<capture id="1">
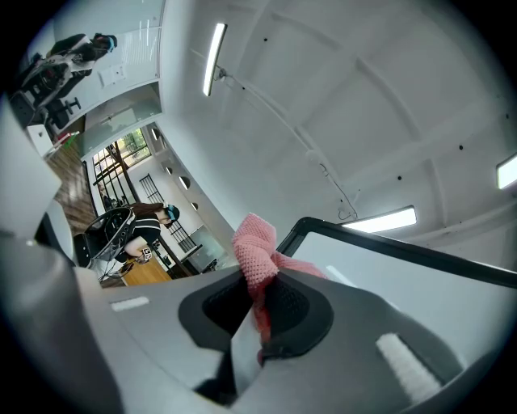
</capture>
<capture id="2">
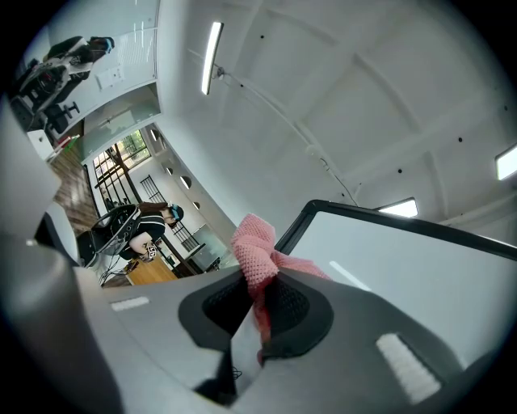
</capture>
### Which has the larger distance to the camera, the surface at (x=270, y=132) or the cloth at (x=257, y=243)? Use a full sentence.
Comparing the cloth at (x=257, y=243) and the surface at (x=270, y=132), the more distant object is the surface at (x=270, y=132).

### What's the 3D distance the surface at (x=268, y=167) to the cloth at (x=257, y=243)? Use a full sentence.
The estimated distance from the cloth at (x=257, y=243) to the surface at (x=268, y=167) is 2.96 metres.

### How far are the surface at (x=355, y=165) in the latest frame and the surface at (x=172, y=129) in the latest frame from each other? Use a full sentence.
As the crow flies, the surface at (x=355, y=165) in the latest frame to the surface at (x=172, y=129) in the latest frame is 3.84 metres.

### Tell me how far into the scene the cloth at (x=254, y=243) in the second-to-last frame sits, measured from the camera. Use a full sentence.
From the look of it, the cloth at (x=254, y=243) in the second-to-last frame is 0.11 metres from the camera.

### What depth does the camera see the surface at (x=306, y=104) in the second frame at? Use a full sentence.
From the lens, the surface at (x=306, y=104) in the second frame is about 1.51 metres away.

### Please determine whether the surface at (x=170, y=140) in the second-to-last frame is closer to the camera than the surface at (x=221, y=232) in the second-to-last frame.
Yep

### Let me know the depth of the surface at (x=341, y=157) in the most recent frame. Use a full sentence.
The range from the camera to the surface at (x=341, y=157) in the most recent frame is 1.67 metres.

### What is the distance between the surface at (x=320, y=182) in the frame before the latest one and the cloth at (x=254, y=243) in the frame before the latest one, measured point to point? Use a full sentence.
Between the surface at (x=320, y=182) in the frame before the latest one and the cloth at (x=254, y=243) in the frame before the latest one, the distance is 2.31 metres.

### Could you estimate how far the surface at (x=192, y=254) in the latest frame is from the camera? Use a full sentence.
From where the picture was taken, the surface at (x=192, y=254) in the latest frame is about 6.04 metres away.

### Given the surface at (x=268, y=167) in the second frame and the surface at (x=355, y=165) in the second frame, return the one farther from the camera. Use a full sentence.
Checking the surface at (x=268, y=167) in the second frame against the surface at (x=355, y=165) in the second frame, the farther from the camera turns out to be the surface at (x=268, y=167) in the second frame.

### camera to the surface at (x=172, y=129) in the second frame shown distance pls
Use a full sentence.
The distance from the camera to the surface at (x=172, y=129) in the second frame shown comes out to 2.27 metres.

